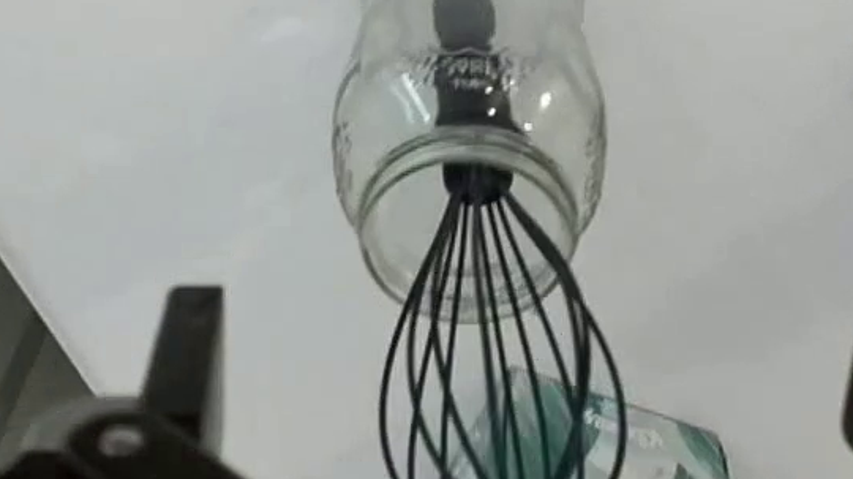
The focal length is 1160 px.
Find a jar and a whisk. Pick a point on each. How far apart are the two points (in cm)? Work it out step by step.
Jar: at (469, 87), depth ~ 33.8 cm
Whisk: at (455, 309), depth ~ 33.2 cm
Gap in the image plane ~ 6.4 cm
Depth gap = 33.8 - 33.2 = 0.6 cm
Distance = sqrt(gap in the image plane**2 + depth gap**2) = sqrt(6.4**2 + 0.6**2) = 6.4 cm
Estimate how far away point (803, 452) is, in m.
0.580
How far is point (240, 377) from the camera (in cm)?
60.6
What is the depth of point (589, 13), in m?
0.461
